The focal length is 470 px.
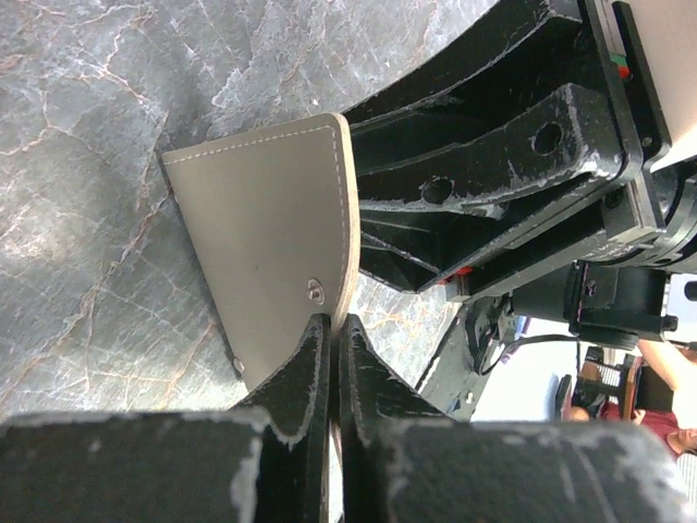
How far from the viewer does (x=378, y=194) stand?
14.7 cm

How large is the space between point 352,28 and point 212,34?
0.307 feet

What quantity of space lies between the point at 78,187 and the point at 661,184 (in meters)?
0.179

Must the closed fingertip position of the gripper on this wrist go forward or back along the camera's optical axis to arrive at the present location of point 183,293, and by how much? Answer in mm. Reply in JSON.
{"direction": "forward", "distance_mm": 28}

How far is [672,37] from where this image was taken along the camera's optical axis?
114 millimetres

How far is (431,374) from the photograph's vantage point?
1.236 feet

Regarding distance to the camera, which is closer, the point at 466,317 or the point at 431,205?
the point at 431,205

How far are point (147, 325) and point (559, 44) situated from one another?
0.520 ft

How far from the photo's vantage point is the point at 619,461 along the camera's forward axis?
0.032 meters

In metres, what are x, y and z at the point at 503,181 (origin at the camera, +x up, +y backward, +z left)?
(0.021, -0.121, -0.040)

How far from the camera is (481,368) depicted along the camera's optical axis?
17.49 inches

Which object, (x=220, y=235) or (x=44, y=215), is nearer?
(x=44, y=215)

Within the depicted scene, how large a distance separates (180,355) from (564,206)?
0.143m

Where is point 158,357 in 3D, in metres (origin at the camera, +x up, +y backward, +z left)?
(-0.035, -0.171, 0.070)

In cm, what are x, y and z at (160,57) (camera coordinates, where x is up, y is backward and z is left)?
(6.9, -15.8, 6.4)

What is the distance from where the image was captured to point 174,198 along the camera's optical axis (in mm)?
169

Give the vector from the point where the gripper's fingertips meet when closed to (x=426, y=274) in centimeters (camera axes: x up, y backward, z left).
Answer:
(1.4, -3.1, -3.4)

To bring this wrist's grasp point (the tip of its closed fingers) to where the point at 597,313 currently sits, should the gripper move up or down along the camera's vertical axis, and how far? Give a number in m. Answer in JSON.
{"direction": "down", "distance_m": 0.026}

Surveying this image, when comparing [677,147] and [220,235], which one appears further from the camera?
[220,235]

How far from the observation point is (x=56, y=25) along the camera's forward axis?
0.131m

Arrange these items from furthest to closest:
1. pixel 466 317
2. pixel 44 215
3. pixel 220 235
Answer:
pixel 466 317
pixel 220 235
pixel 44 215

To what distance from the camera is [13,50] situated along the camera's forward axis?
0.407 feet

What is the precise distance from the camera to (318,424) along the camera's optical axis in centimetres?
7.4

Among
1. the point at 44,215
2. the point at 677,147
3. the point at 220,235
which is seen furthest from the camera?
the point at 220,235

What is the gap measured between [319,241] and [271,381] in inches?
1.99

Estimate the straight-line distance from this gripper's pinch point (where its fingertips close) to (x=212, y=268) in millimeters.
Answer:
54

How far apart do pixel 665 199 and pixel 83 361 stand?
192mm
